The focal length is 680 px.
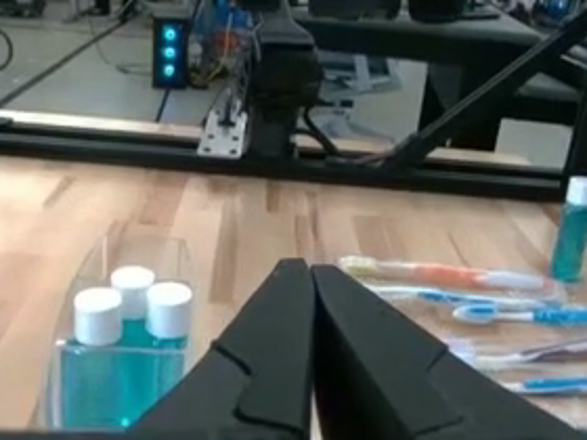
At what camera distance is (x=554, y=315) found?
49.6cm

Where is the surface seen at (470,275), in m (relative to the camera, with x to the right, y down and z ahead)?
(0.131, 0.040, 0.520)

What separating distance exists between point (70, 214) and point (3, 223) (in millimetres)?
53

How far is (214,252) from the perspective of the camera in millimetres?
526

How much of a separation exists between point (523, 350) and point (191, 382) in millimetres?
420

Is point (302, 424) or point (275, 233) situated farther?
point (275, 233)

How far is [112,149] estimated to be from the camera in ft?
2.169

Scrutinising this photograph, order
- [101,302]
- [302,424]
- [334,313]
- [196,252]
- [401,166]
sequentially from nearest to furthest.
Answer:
[302,424]
[334,313]
[101,302]
[196,252]
[401,166]

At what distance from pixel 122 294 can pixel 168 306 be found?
25mm

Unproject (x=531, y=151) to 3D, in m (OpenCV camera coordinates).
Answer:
(0.286, -0.084, 0.837)

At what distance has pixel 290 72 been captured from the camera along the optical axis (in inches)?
26.99

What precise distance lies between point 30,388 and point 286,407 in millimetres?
345

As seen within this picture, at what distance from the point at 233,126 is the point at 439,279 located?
0.294 meters

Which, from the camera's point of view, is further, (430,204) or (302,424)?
(430,204)

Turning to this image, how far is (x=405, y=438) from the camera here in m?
0.062

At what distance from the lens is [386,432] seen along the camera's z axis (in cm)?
6.7

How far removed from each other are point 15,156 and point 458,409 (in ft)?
2.149

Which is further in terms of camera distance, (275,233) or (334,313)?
(275,233)

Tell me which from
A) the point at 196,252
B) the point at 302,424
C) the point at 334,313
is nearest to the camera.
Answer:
the point at 302,424

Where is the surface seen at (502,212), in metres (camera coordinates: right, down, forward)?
(0.198, -0.008, 0.665)

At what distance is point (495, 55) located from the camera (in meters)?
0.991

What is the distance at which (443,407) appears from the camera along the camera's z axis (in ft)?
0.211

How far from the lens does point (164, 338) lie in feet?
1.101
